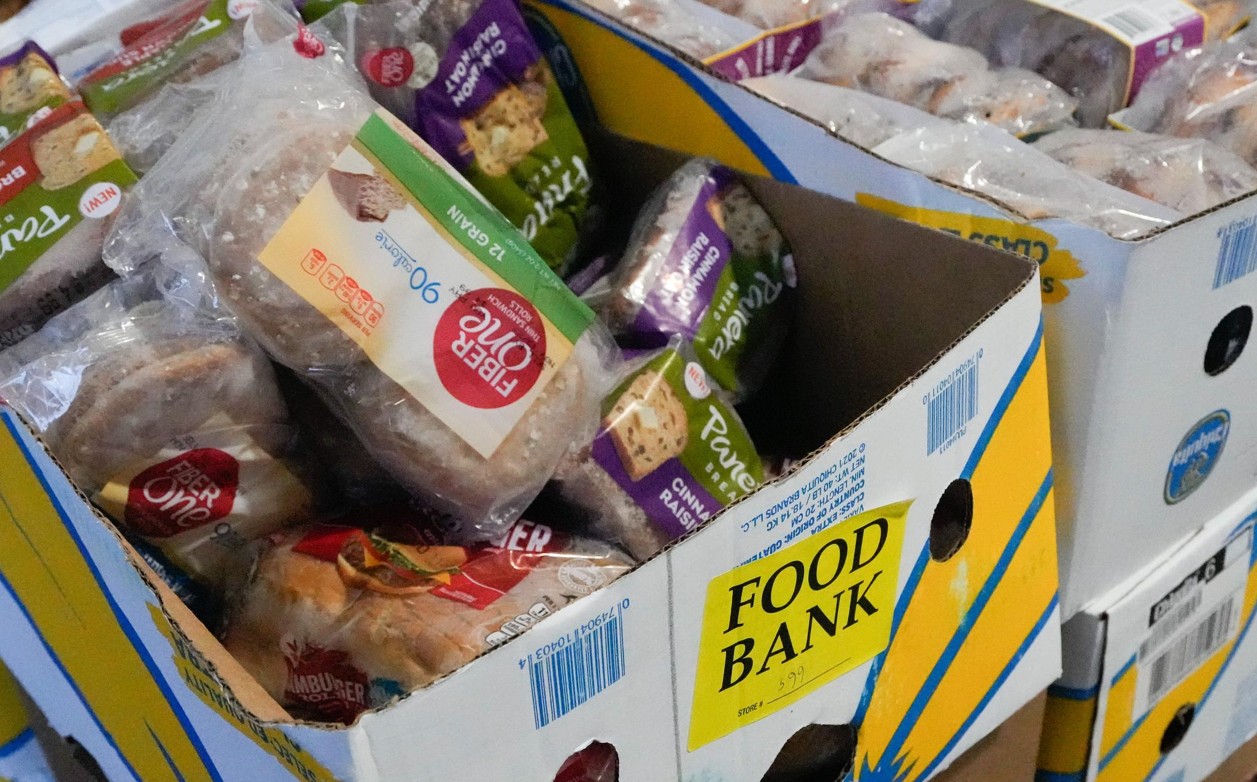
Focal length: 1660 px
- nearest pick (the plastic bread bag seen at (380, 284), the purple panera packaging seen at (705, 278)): The plastic bread bag.
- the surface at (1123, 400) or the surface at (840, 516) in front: The surface at (840, 516).
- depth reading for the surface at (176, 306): 0.793 meters.
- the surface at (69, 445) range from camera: 0.770 meters.
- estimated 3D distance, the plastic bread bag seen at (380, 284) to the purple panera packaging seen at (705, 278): 0.248 meters.
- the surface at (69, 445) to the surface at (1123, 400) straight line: 0.542 meters.
